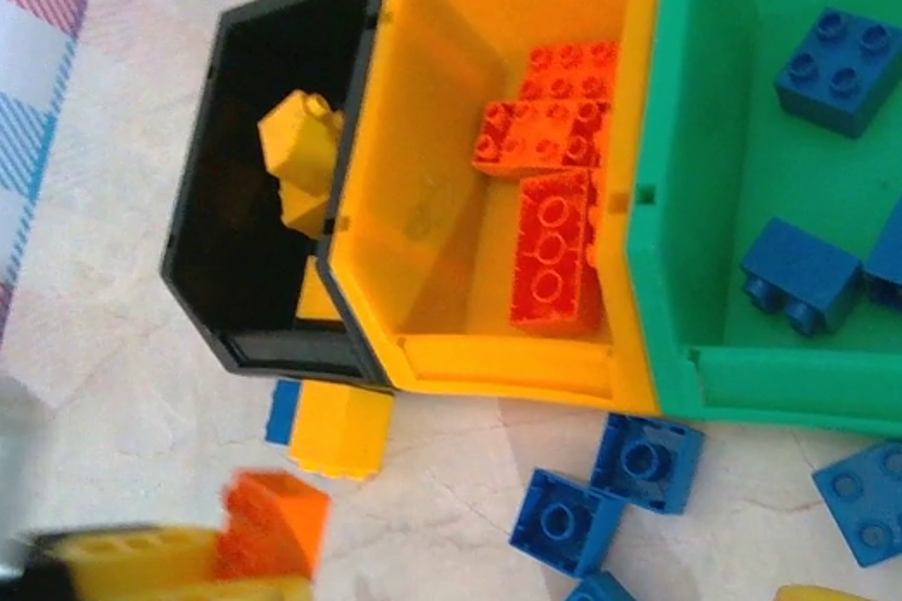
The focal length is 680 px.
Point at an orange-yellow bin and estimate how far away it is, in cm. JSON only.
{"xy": [427, 228], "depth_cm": 29.1}
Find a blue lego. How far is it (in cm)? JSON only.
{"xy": [849, 63], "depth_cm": 23.0}
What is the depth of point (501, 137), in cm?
30.5
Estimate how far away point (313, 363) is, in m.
0.32
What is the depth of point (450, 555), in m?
0.30
